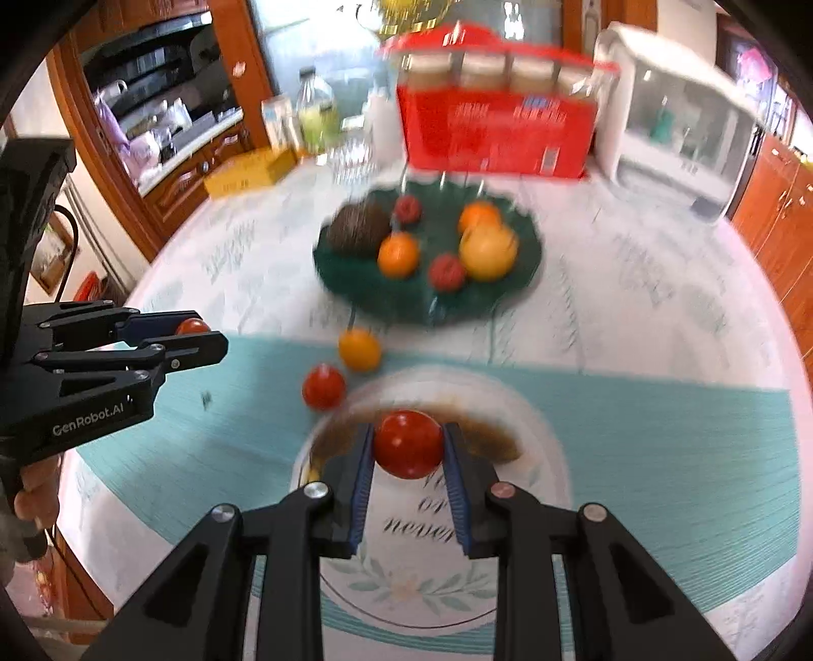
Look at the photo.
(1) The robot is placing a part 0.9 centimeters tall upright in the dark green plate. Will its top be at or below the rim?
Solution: yes
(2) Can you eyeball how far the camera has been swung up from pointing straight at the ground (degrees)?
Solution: 36°
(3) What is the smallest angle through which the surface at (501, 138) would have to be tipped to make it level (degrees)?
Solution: 83°
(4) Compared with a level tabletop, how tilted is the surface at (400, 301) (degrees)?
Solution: 20°
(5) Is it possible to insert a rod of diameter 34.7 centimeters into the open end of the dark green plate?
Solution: no
